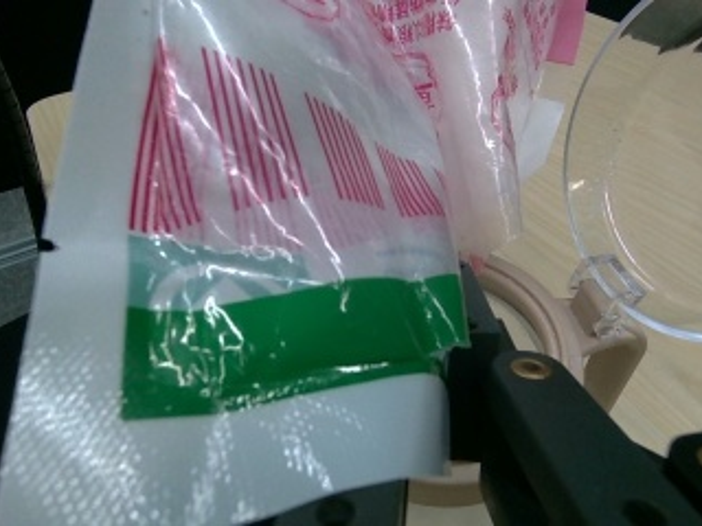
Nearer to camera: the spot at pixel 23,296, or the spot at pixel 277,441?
spot at pixel 277,441
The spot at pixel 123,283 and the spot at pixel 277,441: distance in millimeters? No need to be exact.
30
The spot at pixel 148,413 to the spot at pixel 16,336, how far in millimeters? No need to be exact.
370
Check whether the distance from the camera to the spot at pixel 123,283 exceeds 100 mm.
Nope.
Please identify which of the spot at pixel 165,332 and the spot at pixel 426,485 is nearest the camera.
spot at pixel 165,332
